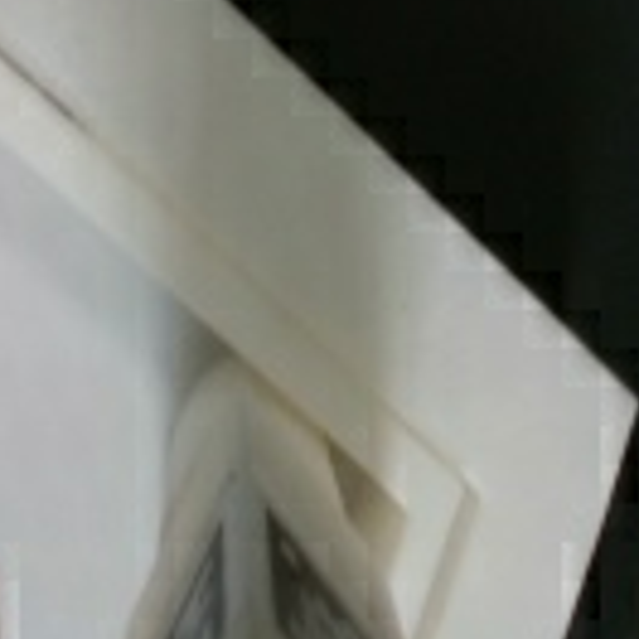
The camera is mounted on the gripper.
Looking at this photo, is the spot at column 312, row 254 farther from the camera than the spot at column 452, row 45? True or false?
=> false
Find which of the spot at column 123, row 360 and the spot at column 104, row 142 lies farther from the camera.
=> The farther one is the spot at column 123, row 360.
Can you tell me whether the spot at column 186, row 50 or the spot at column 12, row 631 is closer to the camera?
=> Closer: the spot at column 186, row 50
